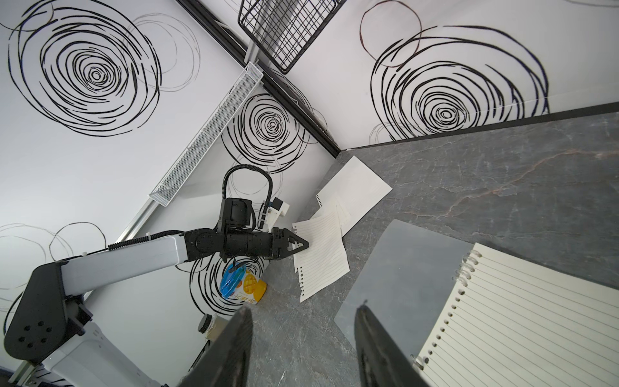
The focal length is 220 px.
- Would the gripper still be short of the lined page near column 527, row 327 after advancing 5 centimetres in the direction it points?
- Yes.
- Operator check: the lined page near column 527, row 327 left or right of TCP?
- Right.
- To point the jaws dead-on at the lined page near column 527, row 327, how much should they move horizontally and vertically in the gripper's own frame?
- Right 21.8 centimetres, down 11.5 centimetres.
